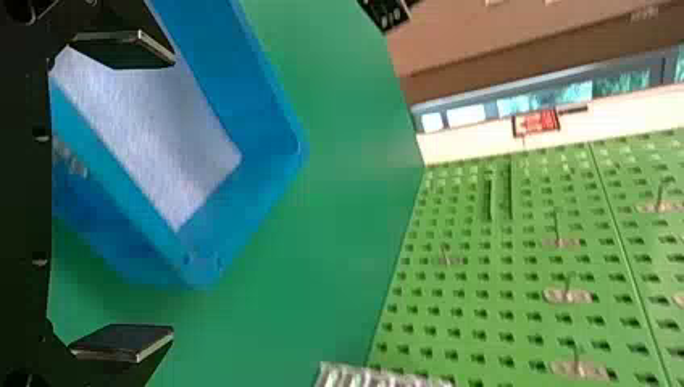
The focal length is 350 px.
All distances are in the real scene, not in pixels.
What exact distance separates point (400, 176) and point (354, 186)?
0.309m

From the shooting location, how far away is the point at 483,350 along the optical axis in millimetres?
668

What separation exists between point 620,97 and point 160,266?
5.492 feet

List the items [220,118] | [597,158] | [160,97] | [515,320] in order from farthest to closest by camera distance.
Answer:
[597,158]
[515,320]
[220,118]
[160,97]

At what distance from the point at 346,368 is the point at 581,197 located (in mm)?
729

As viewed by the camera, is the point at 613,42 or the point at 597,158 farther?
the point at 613,42

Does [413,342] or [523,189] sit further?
[523,189]

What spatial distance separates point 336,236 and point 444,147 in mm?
994

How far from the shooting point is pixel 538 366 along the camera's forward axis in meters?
0.616

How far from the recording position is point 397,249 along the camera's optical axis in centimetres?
96.3

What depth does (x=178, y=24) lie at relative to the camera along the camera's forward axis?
38.5cm

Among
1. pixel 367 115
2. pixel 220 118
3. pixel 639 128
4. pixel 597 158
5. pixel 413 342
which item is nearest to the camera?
pixel 220 118

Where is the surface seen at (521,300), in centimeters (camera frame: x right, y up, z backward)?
(37.1, -21.7, -72.0)

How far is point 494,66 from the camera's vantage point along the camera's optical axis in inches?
88.09

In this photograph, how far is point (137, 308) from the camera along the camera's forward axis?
13.70 inches

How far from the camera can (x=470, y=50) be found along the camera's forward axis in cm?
223.9

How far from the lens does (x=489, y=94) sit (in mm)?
3279

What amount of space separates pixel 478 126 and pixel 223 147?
54.05 inches

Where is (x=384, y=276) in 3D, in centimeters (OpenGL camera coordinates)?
(10.3, -20.1, -87.4)

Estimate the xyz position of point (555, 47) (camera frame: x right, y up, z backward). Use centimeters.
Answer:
(127.1, 89.5, -206.6)

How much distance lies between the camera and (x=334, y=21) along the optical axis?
0.775 m

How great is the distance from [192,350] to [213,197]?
17.8 centimetres

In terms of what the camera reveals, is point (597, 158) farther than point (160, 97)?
Yes
